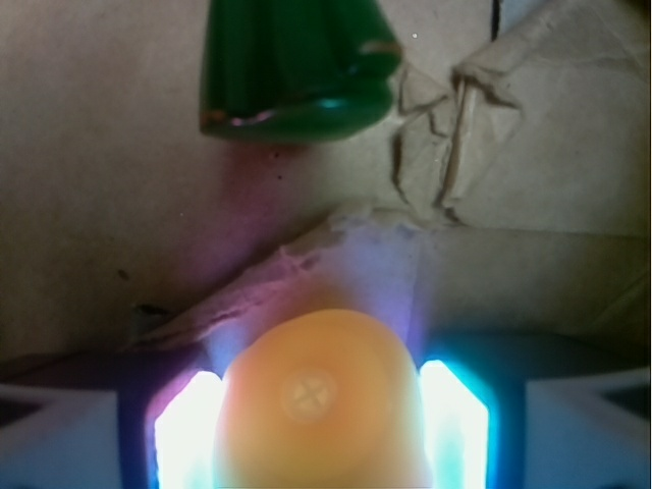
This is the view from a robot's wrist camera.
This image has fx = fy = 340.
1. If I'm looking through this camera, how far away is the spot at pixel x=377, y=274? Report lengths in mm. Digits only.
60
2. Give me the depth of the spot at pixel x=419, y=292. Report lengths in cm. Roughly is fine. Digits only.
6
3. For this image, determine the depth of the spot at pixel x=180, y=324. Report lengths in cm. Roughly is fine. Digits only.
6
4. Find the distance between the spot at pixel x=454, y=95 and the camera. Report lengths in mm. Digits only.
51
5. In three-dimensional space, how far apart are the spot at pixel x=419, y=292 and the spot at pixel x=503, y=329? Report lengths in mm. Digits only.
19
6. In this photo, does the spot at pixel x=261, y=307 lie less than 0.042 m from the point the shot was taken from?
No.
